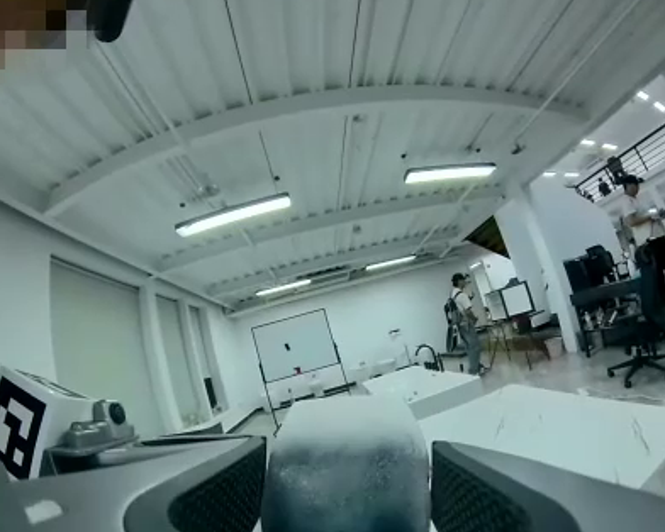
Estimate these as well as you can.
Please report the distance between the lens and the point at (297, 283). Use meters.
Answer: 4.9 m
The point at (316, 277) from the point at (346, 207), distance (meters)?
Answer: 1.7 m
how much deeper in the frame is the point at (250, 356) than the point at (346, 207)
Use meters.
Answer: 1.0 m
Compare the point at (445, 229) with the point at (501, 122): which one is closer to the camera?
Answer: the point at (501, 122)
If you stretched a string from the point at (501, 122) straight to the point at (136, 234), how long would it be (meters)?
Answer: 4.3 m
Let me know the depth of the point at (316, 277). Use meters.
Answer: 4.9 m
